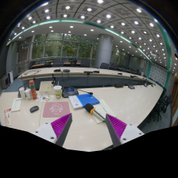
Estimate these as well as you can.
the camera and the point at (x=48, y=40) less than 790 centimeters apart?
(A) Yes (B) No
A
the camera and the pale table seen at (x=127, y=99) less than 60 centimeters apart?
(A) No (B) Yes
A
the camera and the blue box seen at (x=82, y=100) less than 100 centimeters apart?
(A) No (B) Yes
B
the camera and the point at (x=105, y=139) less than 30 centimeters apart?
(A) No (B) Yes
A
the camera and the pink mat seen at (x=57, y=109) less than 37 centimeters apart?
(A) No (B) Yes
A
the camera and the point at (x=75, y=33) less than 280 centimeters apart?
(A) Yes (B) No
B
